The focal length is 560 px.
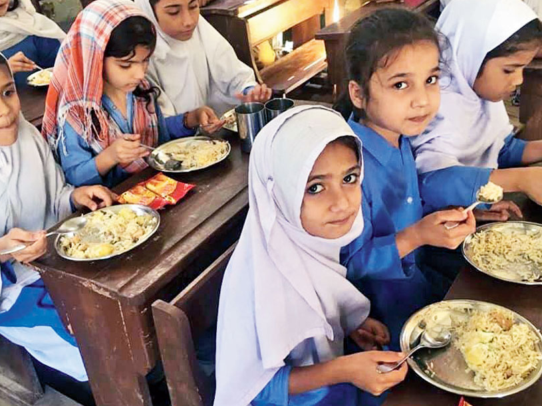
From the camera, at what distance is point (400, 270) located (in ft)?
4.69

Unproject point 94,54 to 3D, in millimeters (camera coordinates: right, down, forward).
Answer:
(-606, -510, 1937)

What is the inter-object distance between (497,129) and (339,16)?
3035 millimetres

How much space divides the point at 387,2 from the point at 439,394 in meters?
3.43

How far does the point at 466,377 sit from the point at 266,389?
1.37 feet

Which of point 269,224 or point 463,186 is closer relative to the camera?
point 269,224

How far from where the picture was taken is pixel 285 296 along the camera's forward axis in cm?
121

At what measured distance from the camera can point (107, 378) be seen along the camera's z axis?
1674 millimetres

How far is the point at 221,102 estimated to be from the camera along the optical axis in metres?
2.79

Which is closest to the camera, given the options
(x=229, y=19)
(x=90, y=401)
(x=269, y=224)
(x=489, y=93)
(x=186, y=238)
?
(x=269, y=224)

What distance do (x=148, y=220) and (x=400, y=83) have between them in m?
0.79

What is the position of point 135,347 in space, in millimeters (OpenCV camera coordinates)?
(-355, 377, 1468)

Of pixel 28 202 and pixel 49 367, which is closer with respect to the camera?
pixel 28 202

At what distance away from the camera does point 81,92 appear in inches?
77.9

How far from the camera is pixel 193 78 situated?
8.55 ft

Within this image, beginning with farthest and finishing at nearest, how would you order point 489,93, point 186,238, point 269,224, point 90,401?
point 90,401, point 489,93, point 186,238, point 269,224

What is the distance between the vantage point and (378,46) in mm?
1476

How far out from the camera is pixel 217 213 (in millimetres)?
1631

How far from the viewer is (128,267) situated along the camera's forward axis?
1.42 meters

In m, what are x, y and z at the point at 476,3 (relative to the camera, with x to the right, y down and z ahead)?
(0.65, -0.63, 1.81)

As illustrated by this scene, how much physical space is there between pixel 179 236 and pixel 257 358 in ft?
1.56

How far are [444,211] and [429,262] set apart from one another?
1.77 ft

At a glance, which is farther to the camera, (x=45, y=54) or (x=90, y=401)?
(x=45, y=54)
